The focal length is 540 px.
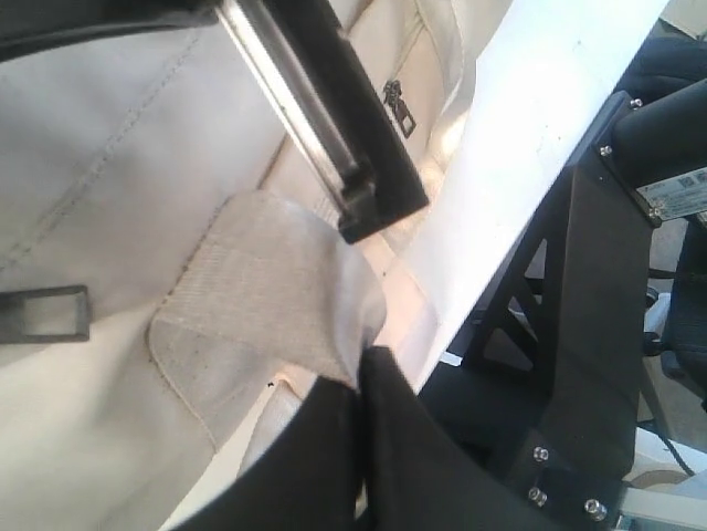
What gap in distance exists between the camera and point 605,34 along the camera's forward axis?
0.517 meters

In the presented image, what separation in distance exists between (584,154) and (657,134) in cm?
5.2

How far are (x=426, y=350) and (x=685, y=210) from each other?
0.262 m

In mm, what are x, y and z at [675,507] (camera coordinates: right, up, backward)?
(162, -133, -274)

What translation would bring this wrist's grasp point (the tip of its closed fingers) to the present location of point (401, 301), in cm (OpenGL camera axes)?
(3.0, -0.6, -22.0)

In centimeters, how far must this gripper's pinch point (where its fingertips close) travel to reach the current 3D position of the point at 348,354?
1.4

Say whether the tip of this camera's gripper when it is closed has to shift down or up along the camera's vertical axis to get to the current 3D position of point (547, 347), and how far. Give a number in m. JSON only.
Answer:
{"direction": "down", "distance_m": 0.066}

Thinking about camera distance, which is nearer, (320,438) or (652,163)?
(320,438)

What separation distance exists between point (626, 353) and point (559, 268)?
0.107 m

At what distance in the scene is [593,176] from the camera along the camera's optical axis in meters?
0.444

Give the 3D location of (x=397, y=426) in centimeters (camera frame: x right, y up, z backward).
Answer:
(0.7, -2.8, -8.4)

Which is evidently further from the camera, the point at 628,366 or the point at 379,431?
the point at 628,366

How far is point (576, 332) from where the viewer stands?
1.580 feet

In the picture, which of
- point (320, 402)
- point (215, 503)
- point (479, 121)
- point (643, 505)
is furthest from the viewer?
point (479, 121)

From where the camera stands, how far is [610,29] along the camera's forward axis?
52.3cm

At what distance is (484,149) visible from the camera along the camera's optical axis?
0.405 m

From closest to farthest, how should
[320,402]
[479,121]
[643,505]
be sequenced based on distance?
1. [320,402]
2. [643,505]
3. [479,121]

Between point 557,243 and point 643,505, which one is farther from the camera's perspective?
point 557,243

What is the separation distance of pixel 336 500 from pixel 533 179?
39.2 cm

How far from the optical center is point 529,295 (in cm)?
51.2

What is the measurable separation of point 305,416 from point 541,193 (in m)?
0.375

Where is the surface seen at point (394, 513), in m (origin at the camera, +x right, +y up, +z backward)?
(0.005, -0.031, -0.062)

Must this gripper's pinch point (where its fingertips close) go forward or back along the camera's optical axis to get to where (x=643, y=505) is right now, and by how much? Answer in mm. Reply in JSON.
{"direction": "forward", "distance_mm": 167}

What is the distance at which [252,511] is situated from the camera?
0.062 m

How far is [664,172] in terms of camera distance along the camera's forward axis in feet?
1.395

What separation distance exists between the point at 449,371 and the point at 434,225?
25.2cm

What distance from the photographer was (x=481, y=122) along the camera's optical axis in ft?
1.342
